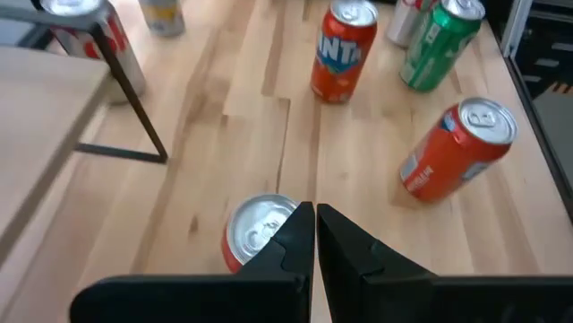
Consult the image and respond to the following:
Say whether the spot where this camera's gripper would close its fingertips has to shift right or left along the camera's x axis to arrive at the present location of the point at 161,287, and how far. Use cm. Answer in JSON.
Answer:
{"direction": "left", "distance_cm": 2.5}

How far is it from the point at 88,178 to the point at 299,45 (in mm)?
353

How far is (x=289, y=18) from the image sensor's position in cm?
50.3

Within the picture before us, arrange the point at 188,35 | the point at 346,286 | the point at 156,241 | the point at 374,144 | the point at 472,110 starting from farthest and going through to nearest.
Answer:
the point at 188,35 > the point at 374,144 > the point at 156,241 > the point at 472,110 > the point at 346,286

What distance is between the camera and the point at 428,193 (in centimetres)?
32.8

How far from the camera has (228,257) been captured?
0.186 meters

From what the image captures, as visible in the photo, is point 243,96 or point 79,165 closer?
point 79,165

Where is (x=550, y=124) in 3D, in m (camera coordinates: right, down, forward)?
(0.392, -0.060, 0.430)

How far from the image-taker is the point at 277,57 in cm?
44.9

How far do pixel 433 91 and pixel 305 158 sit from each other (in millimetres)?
242

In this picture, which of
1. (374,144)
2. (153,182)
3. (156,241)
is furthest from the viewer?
(374,144)

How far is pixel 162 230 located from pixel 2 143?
6.15 inches

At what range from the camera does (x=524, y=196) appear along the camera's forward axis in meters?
0.366

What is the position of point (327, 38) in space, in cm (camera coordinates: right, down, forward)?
(4.4, -14.6, 33.6)

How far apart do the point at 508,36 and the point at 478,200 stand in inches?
13.39

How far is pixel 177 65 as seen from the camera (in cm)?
42.0

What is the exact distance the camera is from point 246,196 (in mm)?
330

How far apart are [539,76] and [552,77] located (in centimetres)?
2.7

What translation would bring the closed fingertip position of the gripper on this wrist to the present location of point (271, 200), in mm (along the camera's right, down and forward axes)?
(-22, 6, 92)

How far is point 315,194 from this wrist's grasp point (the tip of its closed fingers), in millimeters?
232

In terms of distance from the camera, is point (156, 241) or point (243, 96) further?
point (243, 96)

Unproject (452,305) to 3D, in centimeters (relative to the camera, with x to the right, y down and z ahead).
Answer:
(2.0, 1.7, 3.5)

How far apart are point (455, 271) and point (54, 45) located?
23.73 inches

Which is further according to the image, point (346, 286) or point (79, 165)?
point (79, 165)

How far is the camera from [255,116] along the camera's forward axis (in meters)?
0.388

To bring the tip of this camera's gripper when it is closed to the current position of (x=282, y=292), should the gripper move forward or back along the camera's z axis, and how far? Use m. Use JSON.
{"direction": "back", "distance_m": 0.075}

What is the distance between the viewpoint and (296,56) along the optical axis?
1.492 feet
